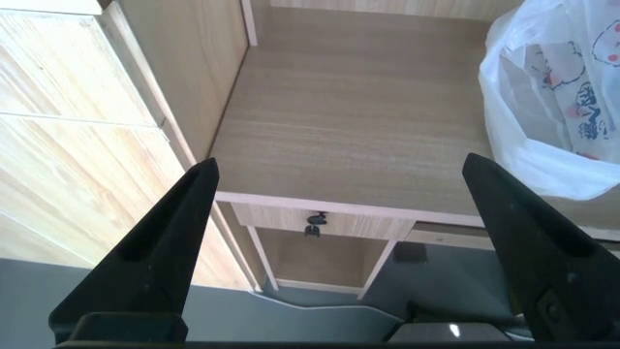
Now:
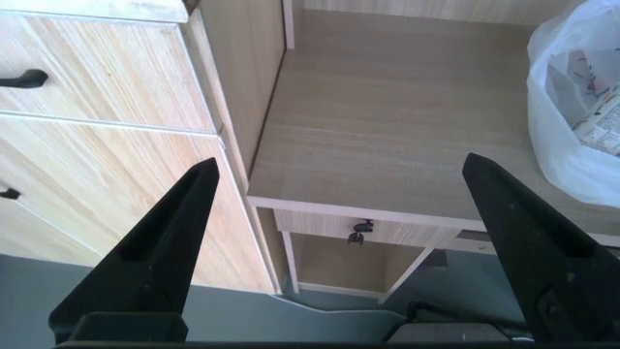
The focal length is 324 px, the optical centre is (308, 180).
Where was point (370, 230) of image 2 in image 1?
[324, 222]
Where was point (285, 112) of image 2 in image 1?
[243, 108]
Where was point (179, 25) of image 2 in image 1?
[96, 17]
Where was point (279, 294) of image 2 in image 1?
[258, 291]
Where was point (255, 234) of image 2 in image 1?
[219, 229]
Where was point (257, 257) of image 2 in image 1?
[226, 253]
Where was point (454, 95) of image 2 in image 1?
[413, 89]
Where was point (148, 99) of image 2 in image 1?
[84, 92]
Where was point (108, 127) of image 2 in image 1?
[51, 121]
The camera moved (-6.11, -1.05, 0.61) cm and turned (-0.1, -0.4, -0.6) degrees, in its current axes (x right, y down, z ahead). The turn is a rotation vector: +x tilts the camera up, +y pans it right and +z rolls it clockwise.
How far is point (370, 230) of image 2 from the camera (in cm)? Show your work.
Match in image 1: (324, 222)
Lens distortion: small
With the camera's turn undone = (324, 222) rotated by (0.1, 0.4, 0.6) degrees = (326, 222)
Shift in x = 326 - 370 = -44 px
Pixels from centre = 326 - 308 = 18 px
Depth = (focal length * move right - pixels from centre * move ahead) / shift = (324 * (-6.11) - 18 * 0.61) / (-44) = (-1979.64 - 10.98) / (-44) = -1990.62 / (-44) = 45.2 cm
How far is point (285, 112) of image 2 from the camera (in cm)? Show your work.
Match in image 1: (243, 108)
Lens distortion: small
With the camera's turn undone = (243, 108) rotated by (0.1, 0.4, 0.6) degrees = (246, 107)
Shift in x = 246 - 285 = -39 px
Pixels from centre = 246 - 308 = -62 px
Depth = (focal length * move right - pixels from centre * move ahead) / shift = (324 * (-6.11) - (-62) * 0.61) / (-39) = (-1979.64 - (-37.82)) / (-39) = -1941.82 / (-39) = 49.8 cm
